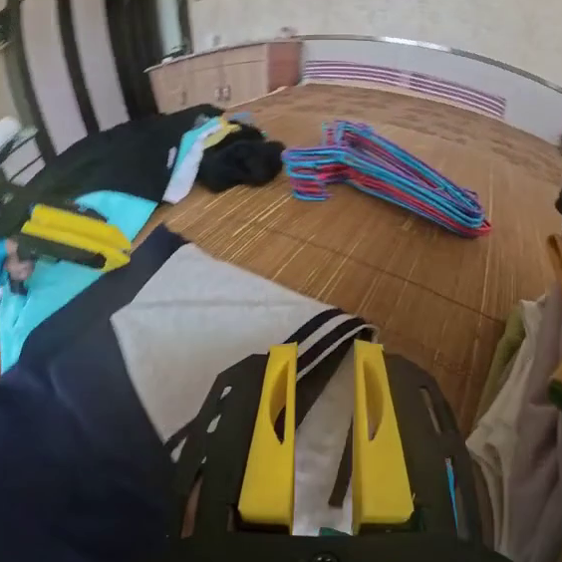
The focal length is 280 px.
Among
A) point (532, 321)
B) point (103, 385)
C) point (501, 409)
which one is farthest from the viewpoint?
point (103, 385)

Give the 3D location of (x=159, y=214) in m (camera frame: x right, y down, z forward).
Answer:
(-0.252, -0.146, 0.569)

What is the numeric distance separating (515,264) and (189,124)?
741 mm

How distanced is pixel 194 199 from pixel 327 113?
0.85 m

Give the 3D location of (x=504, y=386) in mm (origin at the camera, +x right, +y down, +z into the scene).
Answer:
(209, 88, 195)

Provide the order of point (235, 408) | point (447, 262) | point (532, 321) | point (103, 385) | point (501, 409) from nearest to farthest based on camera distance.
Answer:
point (235, 408), point (501, 409), point (532, 321), point (103, 385), point (447, 262)

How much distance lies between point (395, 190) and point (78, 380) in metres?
0.58

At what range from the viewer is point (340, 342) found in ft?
0.91

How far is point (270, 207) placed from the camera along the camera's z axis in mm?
531

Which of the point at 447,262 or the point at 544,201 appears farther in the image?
the point at 544,201

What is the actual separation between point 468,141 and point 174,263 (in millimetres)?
1110

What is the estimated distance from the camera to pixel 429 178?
48.1cm

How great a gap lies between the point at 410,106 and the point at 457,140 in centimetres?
59.8

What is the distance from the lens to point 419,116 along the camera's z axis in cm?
113.2

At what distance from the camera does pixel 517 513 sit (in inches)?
3.66

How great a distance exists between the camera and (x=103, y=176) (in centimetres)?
55.7

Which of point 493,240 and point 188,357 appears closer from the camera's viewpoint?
point 188,357

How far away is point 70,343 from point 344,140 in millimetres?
714

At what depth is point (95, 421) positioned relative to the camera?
0.850ft

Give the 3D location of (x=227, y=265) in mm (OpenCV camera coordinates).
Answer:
(-73, -23, 392)

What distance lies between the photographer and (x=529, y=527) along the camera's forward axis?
7.5 centimetres

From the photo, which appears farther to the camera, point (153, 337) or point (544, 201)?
point (544, 201)

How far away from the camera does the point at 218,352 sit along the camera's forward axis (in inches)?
11.79
